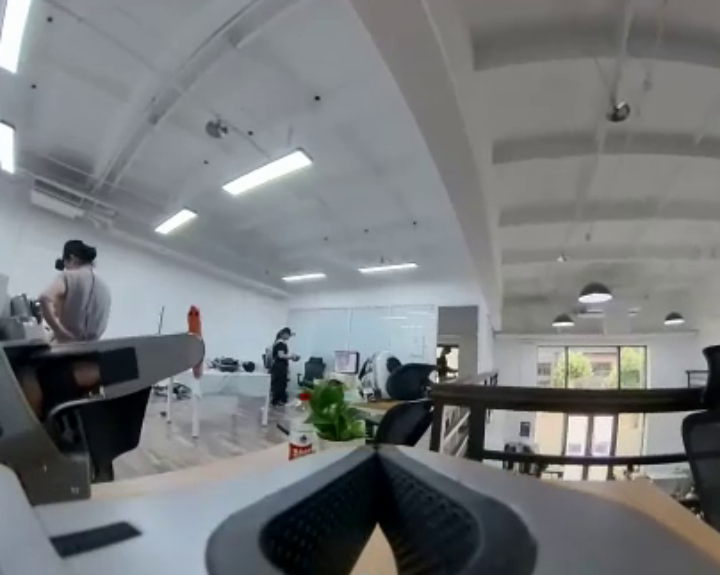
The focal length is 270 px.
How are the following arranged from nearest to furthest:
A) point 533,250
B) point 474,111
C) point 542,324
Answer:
point 474,111
point 533,250
point 542,324

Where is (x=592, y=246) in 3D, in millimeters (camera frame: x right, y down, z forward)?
(5067, -1021, 4760)

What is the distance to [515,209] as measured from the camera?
4.31m

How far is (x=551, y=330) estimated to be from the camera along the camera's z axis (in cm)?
662.7

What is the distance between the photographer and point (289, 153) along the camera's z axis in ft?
8.03

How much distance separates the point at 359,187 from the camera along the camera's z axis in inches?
171.21

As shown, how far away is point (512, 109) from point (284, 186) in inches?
138.82

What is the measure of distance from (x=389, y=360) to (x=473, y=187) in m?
1.54

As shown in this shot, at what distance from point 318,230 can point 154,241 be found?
364.6 centimetres

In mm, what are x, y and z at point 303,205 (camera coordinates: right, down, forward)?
(-1060, -1554, 4999)

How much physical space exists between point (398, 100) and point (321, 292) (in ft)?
17.61

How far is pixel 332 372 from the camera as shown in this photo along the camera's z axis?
6.08m

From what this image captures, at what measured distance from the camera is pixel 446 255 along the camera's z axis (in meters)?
6.38

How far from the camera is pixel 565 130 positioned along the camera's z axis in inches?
103.14

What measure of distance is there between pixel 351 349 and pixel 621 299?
7.43 m

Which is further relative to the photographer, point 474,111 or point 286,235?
point 286,235

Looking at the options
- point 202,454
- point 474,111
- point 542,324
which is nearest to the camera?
point 202,454

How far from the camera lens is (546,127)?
2.66m

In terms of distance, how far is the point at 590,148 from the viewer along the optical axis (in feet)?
8.75

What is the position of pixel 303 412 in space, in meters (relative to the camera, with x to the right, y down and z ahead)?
(-0.164, 0.353, 0.712)

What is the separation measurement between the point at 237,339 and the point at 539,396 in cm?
695.4

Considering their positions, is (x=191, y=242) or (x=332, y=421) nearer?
(x=332, y=421)
